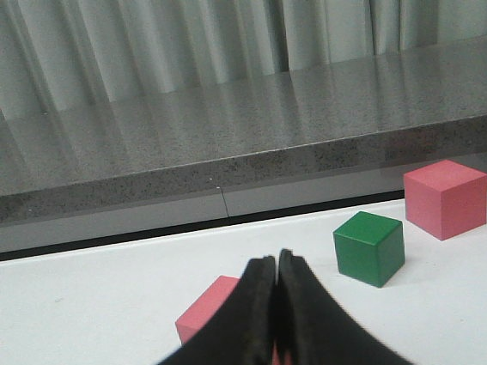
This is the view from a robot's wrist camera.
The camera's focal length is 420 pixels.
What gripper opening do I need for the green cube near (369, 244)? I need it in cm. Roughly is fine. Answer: 7cm
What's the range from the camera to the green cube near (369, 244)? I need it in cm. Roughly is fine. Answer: 39cm
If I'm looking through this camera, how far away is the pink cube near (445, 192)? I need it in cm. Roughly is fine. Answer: 43cm
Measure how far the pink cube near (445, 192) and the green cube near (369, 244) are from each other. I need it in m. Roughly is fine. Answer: 0.11m
